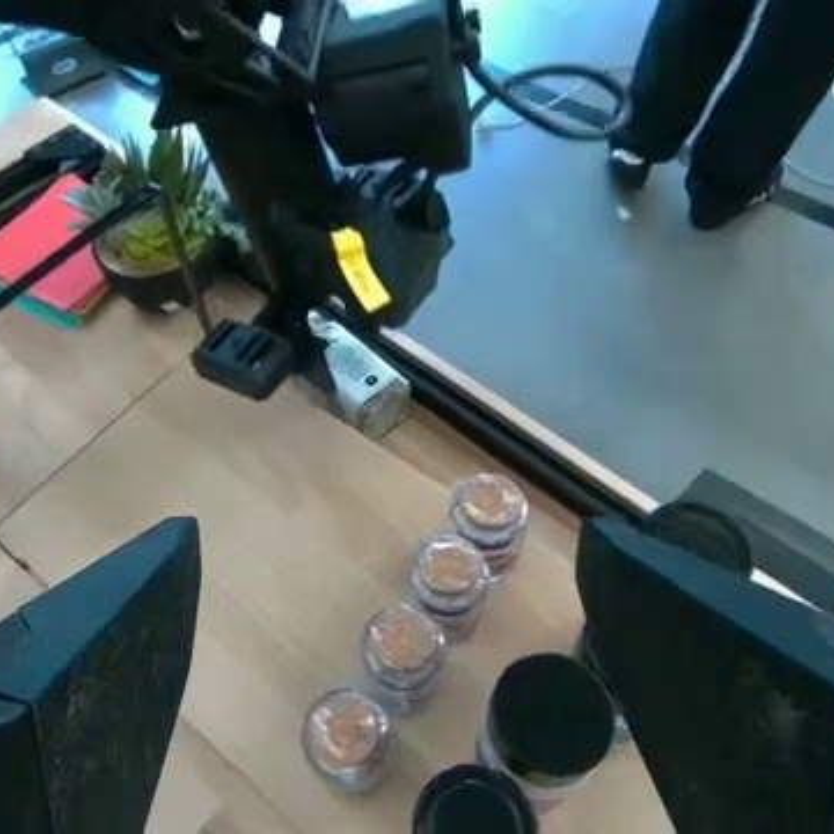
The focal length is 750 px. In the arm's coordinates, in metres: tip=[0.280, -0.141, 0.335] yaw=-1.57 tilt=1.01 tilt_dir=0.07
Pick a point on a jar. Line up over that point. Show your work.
Jar: pixel (450, 571)
Going straight down, the gripper lands at: (411, 805)
Gap right in the picture ≈ 0.026 m
Gap up in the picture ≈ 0.109 m
Picture right, in the arm's axes = (cos(yaw), sin(yaw)) = (cos(-1.57), sin(-1.57)) = (0.001, -1.000)
Picture up, in the arm's axes = (-sin(yaw), cos(yaw)) = (1.000, 0.001)
Move = gap right × picture right + gap up × picture up = 0.026 × (0.001, -1.000) + 0.109 × (1.000, 0.001) = (0.109, -0.026) m
New position = tip + move = (0.280, -0.141) + (0.109, -0.026) = (0.389, -0.167) m
Length of the move = √(0.109² + (-0.026)²) = 0.112 m
Lined up before moving (within 0.02 m)? 0.112 ≥ 0.02, so no
